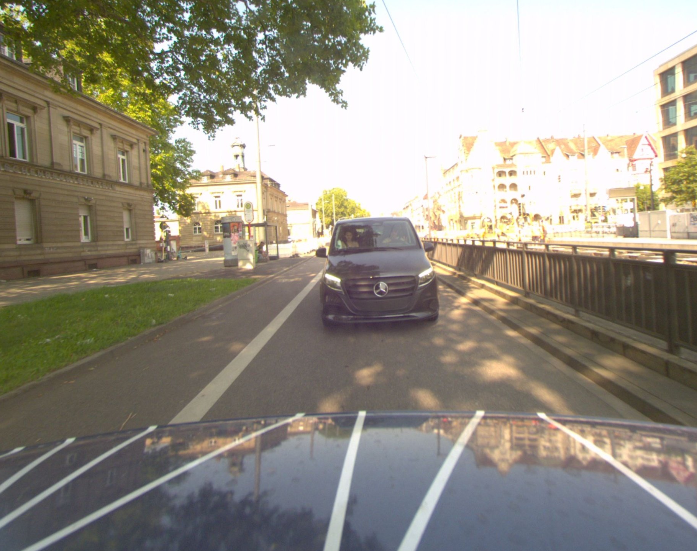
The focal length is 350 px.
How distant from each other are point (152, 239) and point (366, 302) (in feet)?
83.1

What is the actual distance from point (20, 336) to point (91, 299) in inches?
141

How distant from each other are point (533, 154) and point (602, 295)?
85886 mm

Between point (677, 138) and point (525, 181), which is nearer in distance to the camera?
point (677, 138)

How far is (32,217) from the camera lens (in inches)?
668

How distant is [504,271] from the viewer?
6749mm

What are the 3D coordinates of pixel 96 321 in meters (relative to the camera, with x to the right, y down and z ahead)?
(-5.15, 0.90, 7.57)

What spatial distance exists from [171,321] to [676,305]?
764 cm

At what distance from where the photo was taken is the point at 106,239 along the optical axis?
21.3 metres

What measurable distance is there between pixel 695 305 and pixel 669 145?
5131 centimetres

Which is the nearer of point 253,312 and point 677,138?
point 253,312

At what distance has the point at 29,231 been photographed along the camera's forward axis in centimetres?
1690

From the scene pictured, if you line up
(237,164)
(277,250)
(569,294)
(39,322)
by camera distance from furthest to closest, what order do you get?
(237,164) → (277,250) → (39,322) → (569,294)

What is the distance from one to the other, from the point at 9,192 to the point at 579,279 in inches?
837

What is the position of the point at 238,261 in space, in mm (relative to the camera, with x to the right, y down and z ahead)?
(-5435, -792, 17764)

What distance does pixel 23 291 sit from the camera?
1295 centimetres

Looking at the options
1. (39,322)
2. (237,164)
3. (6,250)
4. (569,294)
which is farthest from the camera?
(237,164)

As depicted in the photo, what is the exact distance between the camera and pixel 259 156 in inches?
1008

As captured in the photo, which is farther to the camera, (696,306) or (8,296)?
(8,296)

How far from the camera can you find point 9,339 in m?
6.40

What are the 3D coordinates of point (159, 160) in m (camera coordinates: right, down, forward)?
(-15.94, -9.86, 29.45)

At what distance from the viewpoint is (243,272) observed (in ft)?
55.4

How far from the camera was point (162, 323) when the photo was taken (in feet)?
23.0
